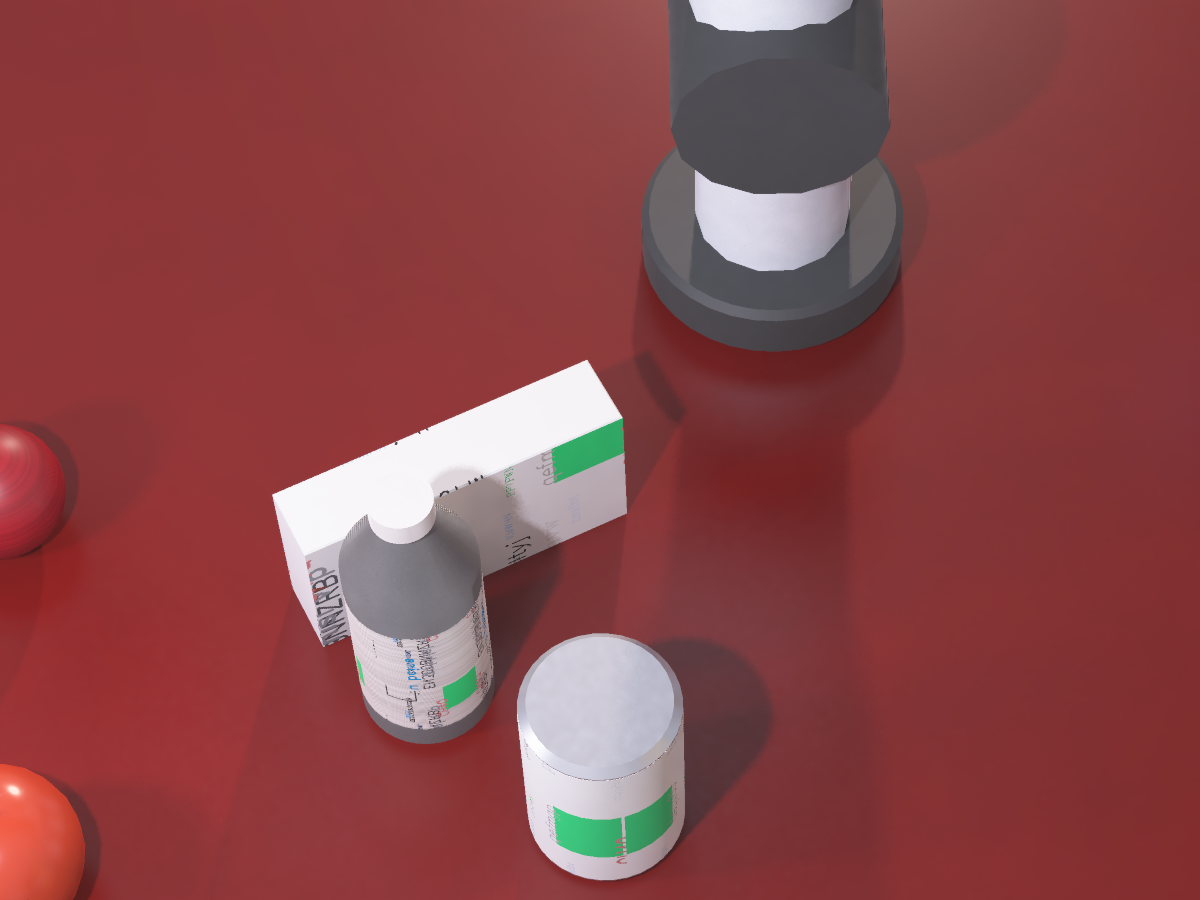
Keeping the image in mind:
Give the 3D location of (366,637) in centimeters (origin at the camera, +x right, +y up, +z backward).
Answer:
(-10.7, -8.6, -146.3)

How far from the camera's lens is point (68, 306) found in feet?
5.518

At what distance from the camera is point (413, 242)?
1698mm

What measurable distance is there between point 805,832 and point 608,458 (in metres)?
0.204

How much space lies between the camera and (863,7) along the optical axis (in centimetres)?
151.2

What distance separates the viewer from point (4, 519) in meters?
1.551

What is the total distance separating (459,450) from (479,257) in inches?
7.85

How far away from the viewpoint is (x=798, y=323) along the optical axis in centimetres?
162.8

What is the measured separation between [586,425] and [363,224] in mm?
242

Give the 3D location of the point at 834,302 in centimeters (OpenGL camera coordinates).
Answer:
(11.9, 7.5, -162.8)

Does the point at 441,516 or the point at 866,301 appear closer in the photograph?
the point at 441,516

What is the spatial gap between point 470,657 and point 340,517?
0.091 m

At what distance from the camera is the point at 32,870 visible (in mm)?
1433

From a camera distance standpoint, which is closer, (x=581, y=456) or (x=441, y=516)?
(x=441, y=516)

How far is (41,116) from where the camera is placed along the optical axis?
1.753 metres

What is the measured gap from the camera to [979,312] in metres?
1.662

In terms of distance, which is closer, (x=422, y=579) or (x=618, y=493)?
(x=422, y=579)
